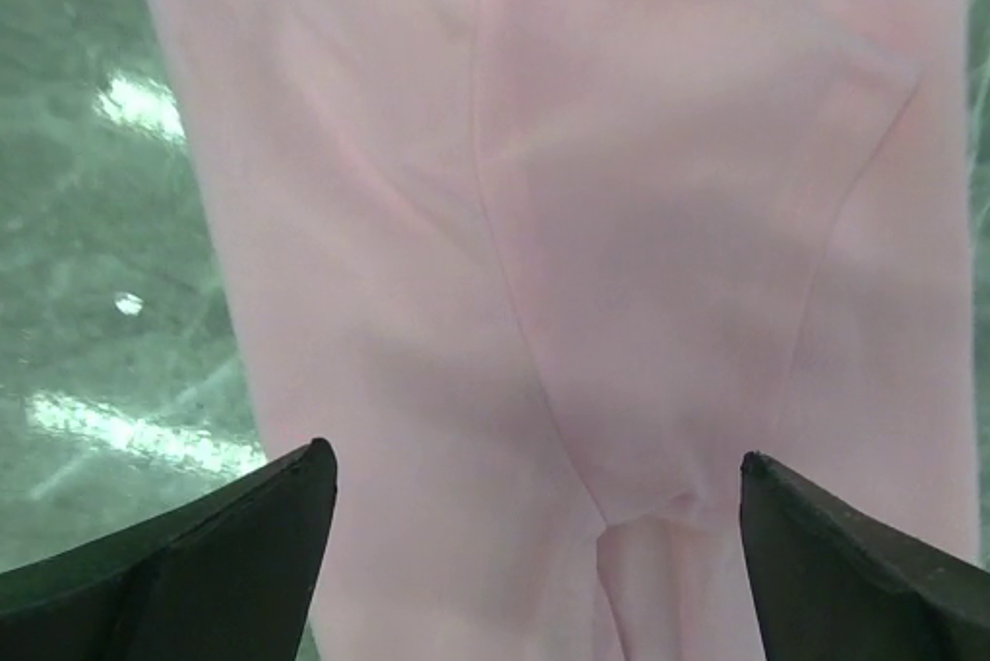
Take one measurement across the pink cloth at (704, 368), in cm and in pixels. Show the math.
Actual size ≈ 23.4 cm
Edges: (250, 374), (969, 365)
Size in the image = √((969 − 250)² + (374 − 365)²) = 719 px
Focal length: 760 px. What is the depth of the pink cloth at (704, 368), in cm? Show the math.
Distance = focal length × actual size ÷ size in the image = 760 × 23.4 ÷ 719 = 24.7 cm
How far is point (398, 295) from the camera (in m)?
0.227
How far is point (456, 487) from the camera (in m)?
0.241
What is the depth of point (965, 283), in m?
0.251
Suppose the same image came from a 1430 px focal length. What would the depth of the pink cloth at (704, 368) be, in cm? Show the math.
Distance = focal length × actual size ÷ size in the image = 1430 × 23.4 ÷ 719 = 46.5 cm
